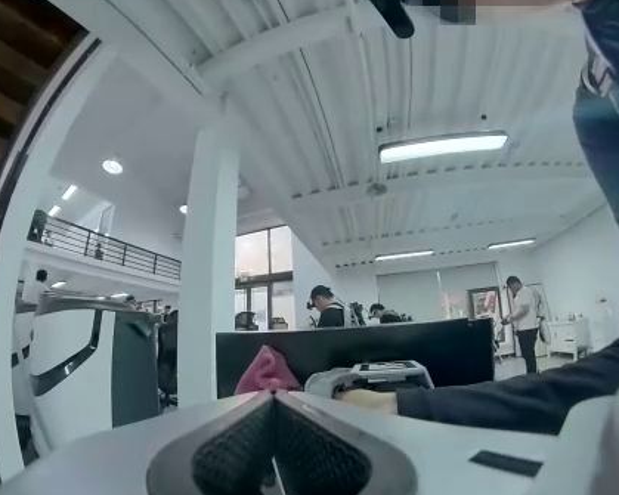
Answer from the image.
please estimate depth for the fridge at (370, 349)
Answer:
The depth of the fridge at (370, 349) is 0.262 m.
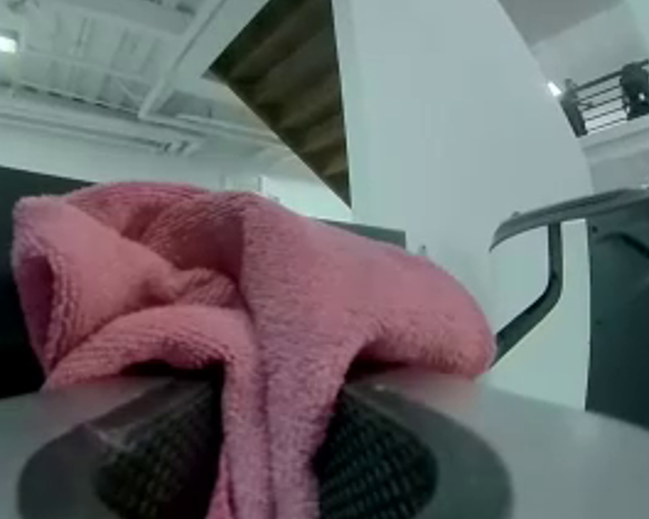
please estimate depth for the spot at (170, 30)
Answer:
The depth of the spot at (170, 30) is 1.901 m.
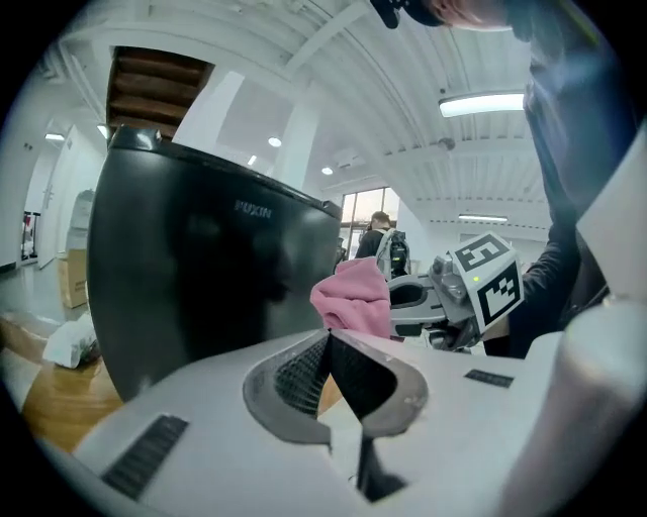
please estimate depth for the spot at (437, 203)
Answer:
The depth of the spot at (437, 203) is 3.221 m.
